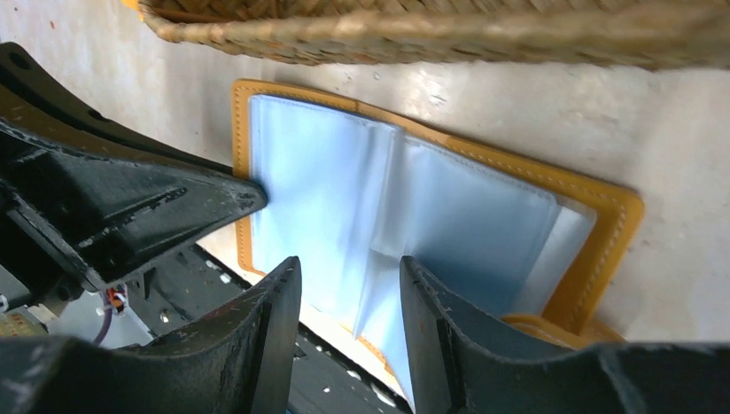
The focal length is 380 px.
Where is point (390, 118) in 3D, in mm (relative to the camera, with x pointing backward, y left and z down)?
(-145, -9, -33)

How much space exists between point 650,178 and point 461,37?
7.4 cm

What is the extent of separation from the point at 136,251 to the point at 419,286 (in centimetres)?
13.9

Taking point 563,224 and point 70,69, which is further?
point 70,69

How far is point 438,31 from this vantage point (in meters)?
0.063

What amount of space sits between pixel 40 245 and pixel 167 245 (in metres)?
0.048

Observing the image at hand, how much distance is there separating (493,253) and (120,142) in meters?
0.159

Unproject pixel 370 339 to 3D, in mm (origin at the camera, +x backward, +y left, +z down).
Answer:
(-177, -3, 61)

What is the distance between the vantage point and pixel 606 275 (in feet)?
0.359

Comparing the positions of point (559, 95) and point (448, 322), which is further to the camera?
point (559, 95)

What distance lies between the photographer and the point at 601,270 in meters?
0.110

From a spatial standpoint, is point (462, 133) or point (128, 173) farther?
point (128, 173)

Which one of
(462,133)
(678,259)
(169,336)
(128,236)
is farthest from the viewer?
(128,236)

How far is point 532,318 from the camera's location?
0.389 ft

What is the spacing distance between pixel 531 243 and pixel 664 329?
0.042 metres

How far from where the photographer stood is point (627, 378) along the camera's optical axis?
0.104 feet

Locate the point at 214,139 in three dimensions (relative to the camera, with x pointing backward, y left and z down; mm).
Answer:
(-220, 87, -39)

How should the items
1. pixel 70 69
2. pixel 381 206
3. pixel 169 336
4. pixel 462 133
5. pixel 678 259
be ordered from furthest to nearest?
pixel 70 69
pixel 381 206
pixel 462 133
pixel 678 259
pixel 169 336

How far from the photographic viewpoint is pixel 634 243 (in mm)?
106

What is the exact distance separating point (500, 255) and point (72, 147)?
161mm

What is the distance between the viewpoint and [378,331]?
0.561 feet

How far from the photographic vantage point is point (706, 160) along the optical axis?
0.306 feet

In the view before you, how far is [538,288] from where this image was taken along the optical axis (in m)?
0.119
